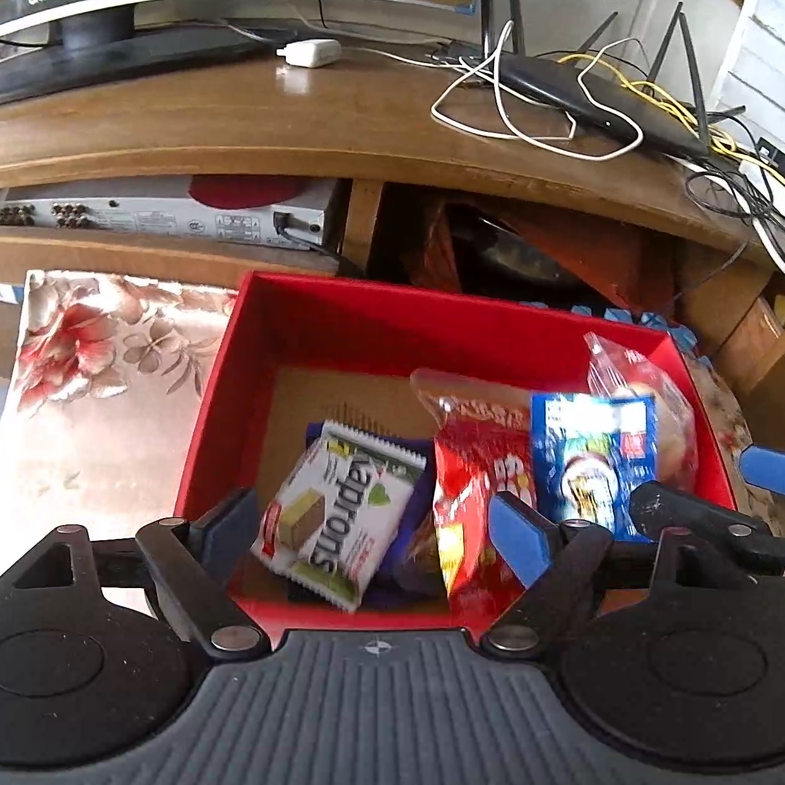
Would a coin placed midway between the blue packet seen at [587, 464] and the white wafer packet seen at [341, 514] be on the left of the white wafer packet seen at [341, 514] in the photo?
no

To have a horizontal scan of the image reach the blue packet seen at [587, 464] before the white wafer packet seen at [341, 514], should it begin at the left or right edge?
right

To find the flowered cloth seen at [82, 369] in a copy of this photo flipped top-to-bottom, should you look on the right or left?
left

